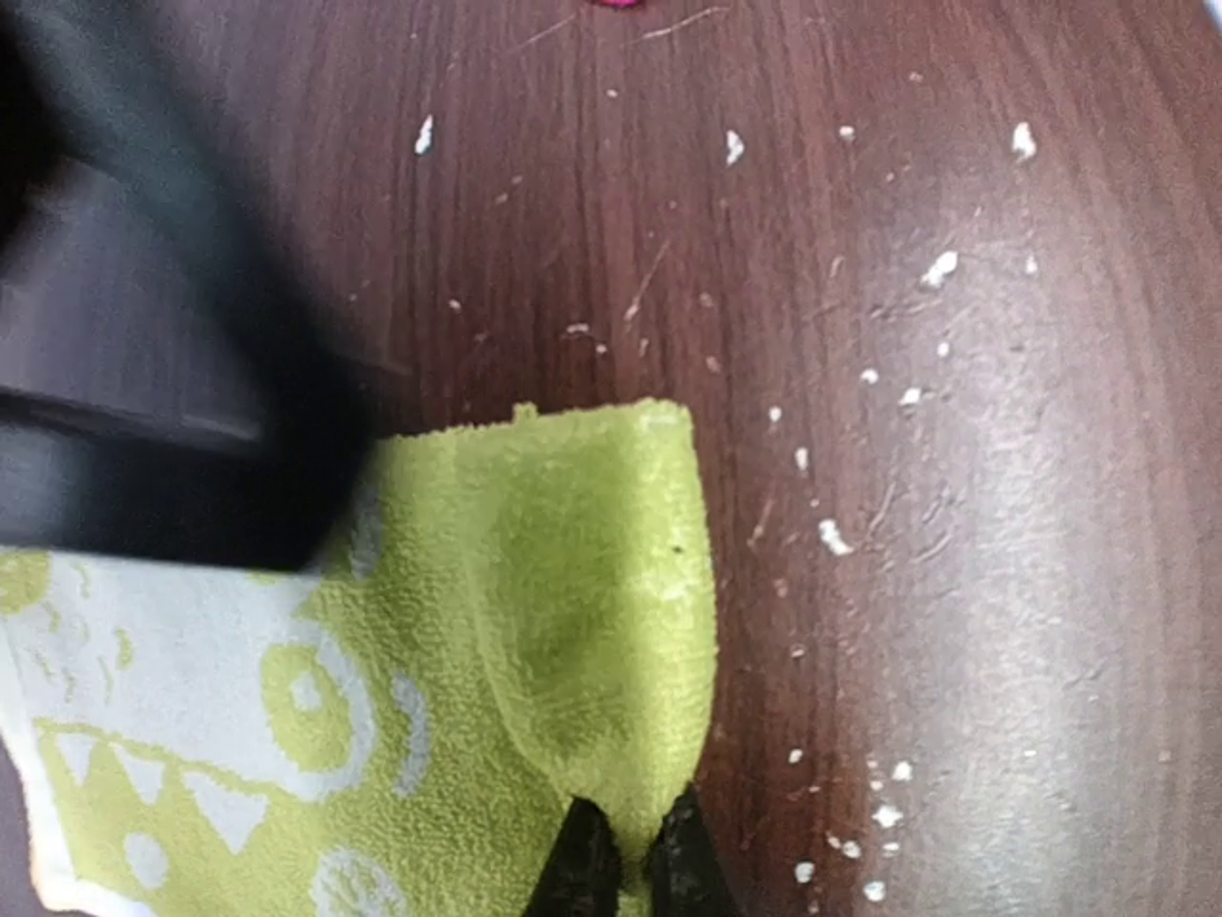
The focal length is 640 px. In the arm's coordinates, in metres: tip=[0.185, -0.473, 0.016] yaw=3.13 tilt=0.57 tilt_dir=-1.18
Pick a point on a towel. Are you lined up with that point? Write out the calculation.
Towel: pixel (367, 736)
Going straight down, the gripper lands at: (634, 810)
Gap right in the picture ≈ -0.049 m
Gap up in the picture ≈ 0.006 m
Picture right, in the arm's axes = (cos(yaw), sin(yaw)) = (cos(3.13), sin(3.13)) = (-1.000, 0.012)
Picture up, in the arm's axes = (-sin(yaw), cos(yaw)) = (-0.012, -1.000)
Move = gap right × picture right + gap up × picture up = -0.049 × (-1.000, 0.012) + 0.006 × (-0.012, -1.000) = (0.049, -0.007) m
Target = tip + move = (0.185, -0.473) + (0.049, -0.007) = (0.234, -0.480) m
Distance to move = √(0.049² + (-0.007)²) = 0.049 m
Lined up (within 0.02 m)? 0.049 ≥ 0.02, so no
